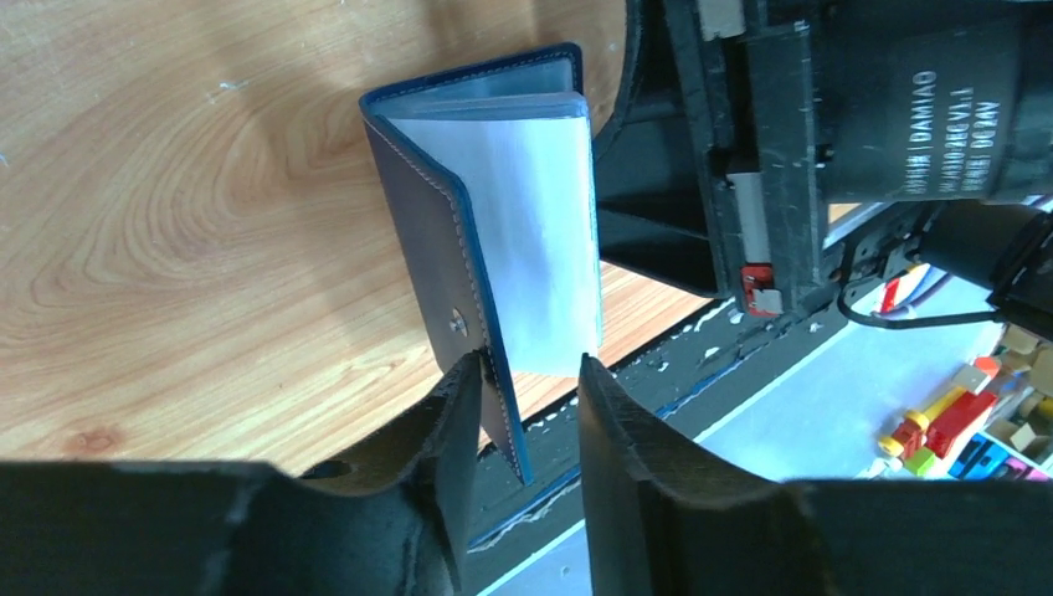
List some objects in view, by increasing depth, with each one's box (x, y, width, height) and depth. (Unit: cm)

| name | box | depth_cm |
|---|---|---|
| colorful toy block | [903, 446, 36, 31] | 71.3 |
| colorful toy block | [925, 392, 72, 66] | 73.2 |
| colorful toy block | [974, 356, 27, 23] | 75.8 |

